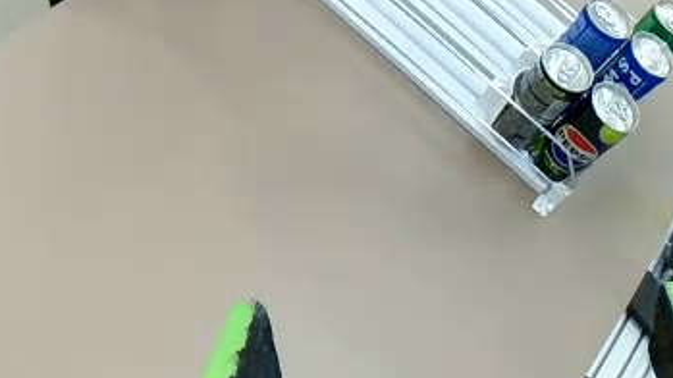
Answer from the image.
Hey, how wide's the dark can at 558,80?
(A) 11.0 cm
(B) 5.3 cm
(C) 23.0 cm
B
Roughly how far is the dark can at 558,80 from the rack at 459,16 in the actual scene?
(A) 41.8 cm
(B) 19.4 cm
B
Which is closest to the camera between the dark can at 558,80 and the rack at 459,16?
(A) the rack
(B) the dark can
B
